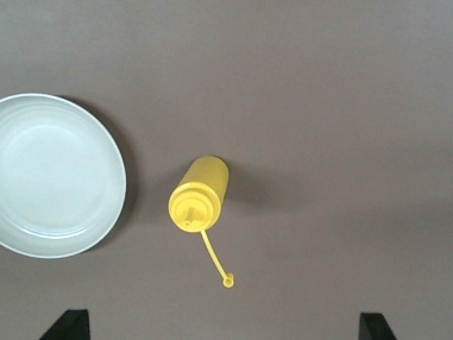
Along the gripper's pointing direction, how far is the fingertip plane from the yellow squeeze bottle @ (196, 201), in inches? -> 9.7 inches
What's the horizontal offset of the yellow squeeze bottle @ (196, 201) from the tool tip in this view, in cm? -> left: 4.2 centimeters
